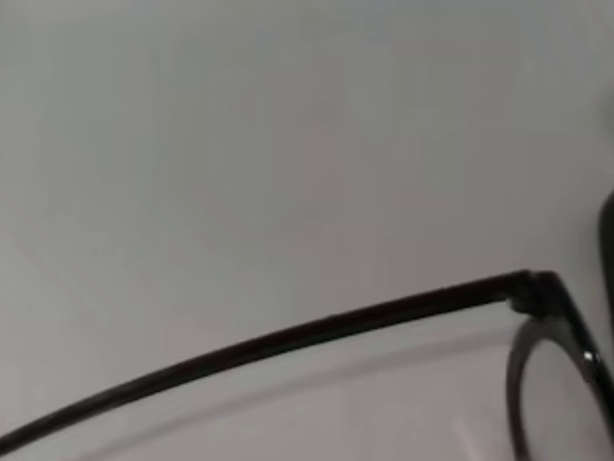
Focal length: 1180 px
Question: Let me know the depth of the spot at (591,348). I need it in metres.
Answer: 0.258 metres

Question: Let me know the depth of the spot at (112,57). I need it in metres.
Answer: 0.265 metres

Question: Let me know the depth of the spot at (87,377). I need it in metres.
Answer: 0.243 metres

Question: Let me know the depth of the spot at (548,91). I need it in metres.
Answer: 0.277 metres

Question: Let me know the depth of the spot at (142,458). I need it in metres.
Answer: 0.237 metres

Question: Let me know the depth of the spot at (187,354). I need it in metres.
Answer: 0.246 metres

